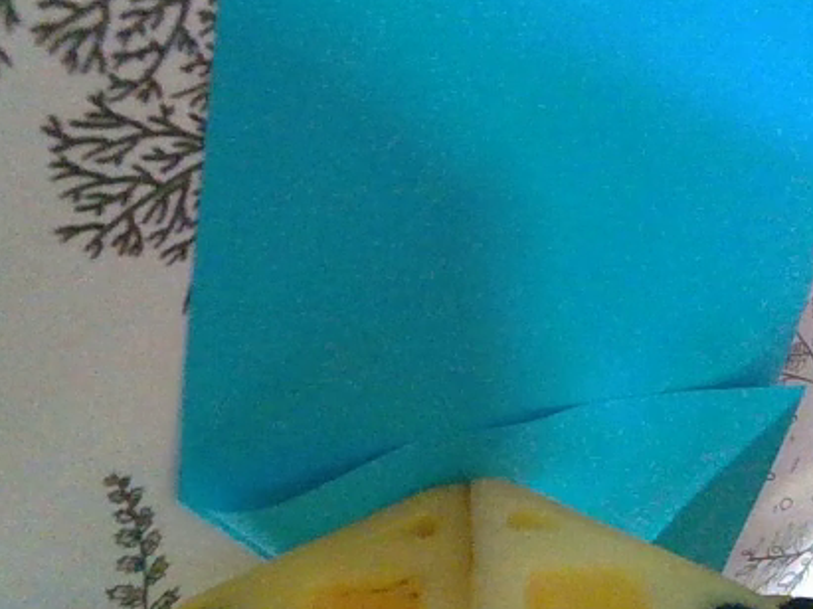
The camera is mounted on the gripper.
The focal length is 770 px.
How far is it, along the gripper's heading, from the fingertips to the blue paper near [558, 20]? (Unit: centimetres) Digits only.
1.1
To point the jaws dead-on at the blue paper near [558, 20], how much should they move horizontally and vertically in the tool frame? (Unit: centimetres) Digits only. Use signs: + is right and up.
(0.8, 5.8)
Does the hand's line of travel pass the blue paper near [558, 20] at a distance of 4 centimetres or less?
No
